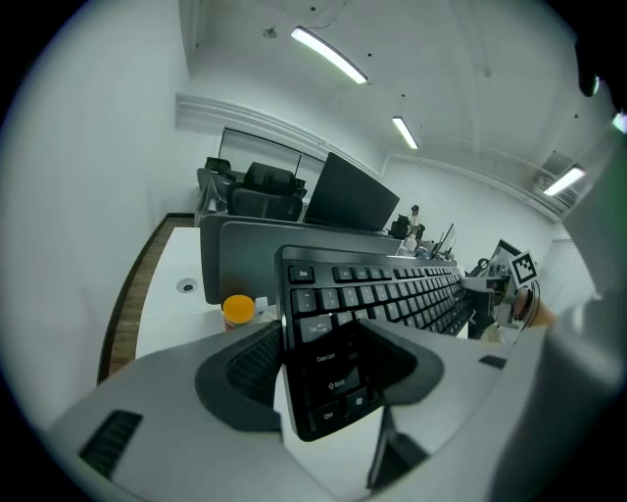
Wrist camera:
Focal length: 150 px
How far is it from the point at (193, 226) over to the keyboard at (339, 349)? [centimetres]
Roughly 304.0 cm in a straight line.
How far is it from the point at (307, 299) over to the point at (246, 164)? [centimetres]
Roughly 344.3 cm in a straight line.
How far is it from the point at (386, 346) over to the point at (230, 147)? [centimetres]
Roughly 349.2 cm in a straight line.
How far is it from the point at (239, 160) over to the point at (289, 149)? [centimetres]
Roughly 111.4 cm in a straight line.
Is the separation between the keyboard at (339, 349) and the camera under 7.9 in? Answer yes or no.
yes
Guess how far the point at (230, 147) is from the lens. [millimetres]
Somewhere near 2306 mm.
